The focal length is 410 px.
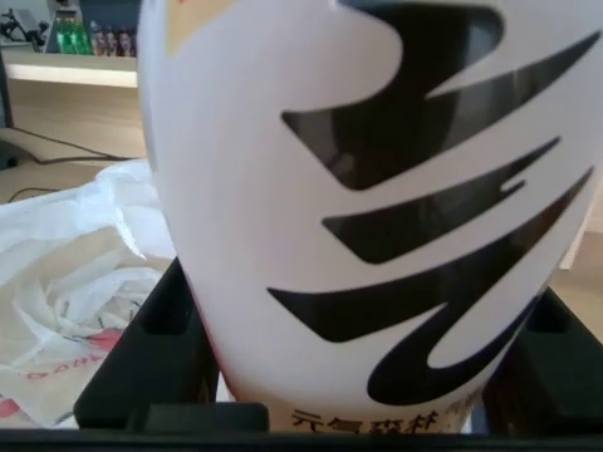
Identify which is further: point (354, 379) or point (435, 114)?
point (354, 379)

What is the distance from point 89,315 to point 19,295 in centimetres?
6.9

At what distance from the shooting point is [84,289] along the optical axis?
36.0 centimetres

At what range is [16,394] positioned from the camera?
0.910ft

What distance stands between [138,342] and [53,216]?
313 mm

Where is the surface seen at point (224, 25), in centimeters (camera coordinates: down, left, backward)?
(-2.3, 0.9, -4.6)

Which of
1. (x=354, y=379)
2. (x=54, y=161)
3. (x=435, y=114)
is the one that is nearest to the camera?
(x=435, y=114)

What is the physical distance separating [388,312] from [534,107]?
3.3cm

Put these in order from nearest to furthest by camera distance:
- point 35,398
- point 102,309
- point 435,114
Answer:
point 435,114
point 35,398
point 102,309

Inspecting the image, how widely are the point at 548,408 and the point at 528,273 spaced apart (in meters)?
0.024

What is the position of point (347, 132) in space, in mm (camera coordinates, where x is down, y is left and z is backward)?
(-11, -5, -47)

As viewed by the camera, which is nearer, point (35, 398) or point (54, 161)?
point (35, 398)

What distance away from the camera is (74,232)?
1.151 feet

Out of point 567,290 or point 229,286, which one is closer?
point 229,286

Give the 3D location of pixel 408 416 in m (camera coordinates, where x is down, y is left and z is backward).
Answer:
(0.035, -0.019, -0.074)

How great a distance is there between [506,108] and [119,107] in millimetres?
647

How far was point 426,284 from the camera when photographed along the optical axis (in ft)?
0.189

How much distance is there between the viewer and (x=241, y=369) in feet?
0.250

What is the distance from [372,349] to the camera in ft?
0.209

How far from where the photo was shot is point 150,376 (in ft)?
0.237

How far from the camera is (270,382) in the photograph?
0.073 metres

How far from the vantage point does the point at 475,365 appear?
2.77 inches

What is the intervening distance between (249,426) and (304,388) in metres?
0.013
